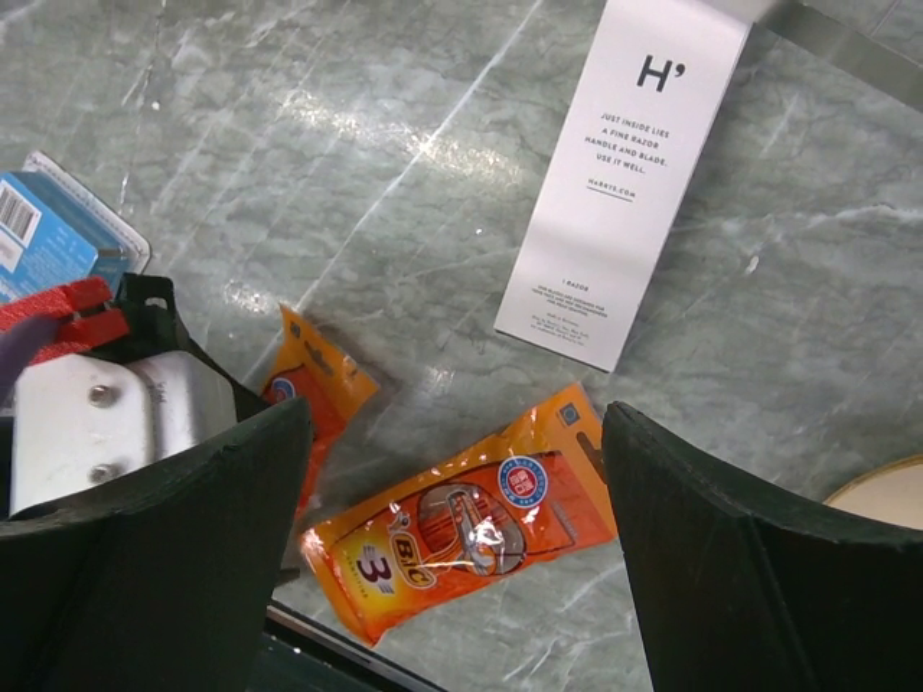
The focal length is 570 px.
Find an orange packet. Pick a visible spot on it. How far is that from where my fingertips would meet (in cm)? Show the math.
Where the fingertips would meet: pixel (451, 413), depth ≈ 14.9 cm
Orange packet: pixel (521, 500), depth ≈ 27.2 cm
Ahead = object depth − fingertip depth = 27.2 − 14.9 = 12.3 cm
Right of the fingertips ≈ 2.9 cm
Down from the fingertips ≈ 5.8 cm
Distance = √(ahead² + right² + down²) = √(12.3² + 2.9² + 5.8²) = 13.9 cm
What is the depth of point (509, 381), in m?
0.291
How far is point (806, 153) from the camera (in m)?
0.246
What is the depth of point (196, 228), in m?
0.324
